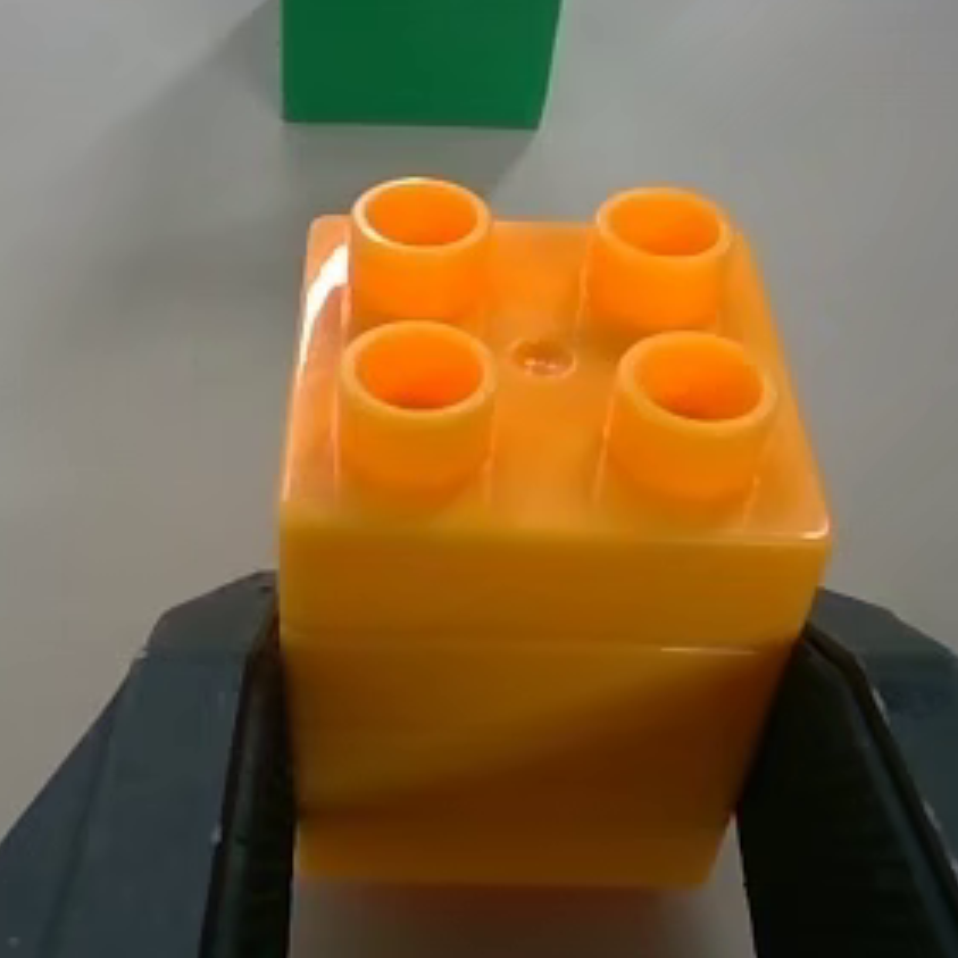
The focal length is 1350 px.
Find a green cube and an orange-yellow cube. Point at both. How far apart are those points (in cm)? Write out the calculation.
Green cube: pixel (373, 52), depth ≈ 15.7 cm
Orange-yellow cube: pixel (557, 530), depth ≈ 7.6 cm
Gap in the image plane ≈ 5.7 cm
Depth gap = 15.7 - 7.6 = 8.1 cm
Distance = √(gap in the image plane² + depth gap²) = √(5.7² + 8.1²) = 9.9 cm
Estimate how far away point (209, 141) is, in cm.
15.5
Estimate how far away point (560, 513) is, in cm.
7.7
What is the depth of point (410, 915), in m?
0.09
